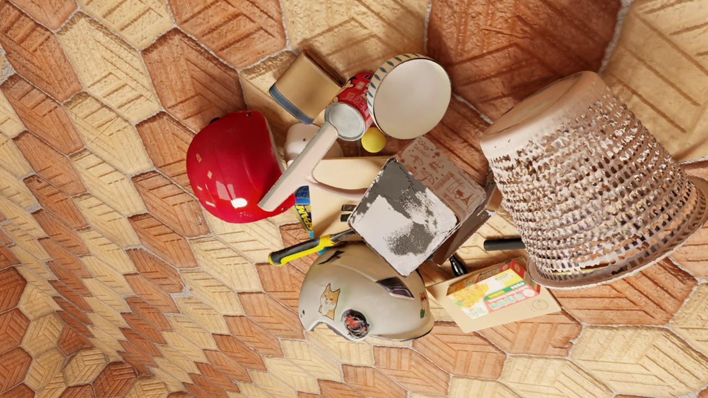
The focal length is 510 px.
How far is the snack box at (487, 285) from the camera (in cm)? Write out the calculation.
Edge pixels: (453, 302), (528, 274)
True span ≈ 14.6 cm
Span in the image = √((528 - 453)² + (302 - 274)²) = 80 px
Distance from the camera = focal length × true span / span in the image = 510 × 14.6 / 80 = 93.1 cm
